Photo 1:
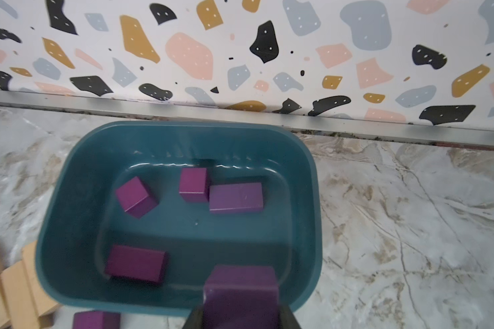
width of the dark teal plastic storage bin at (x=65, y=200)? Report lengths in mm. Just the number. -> 165
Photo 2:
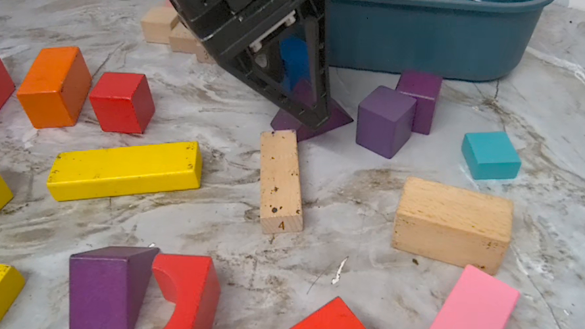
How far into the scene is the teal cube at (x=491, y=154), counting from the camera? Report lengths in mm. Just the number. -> 287
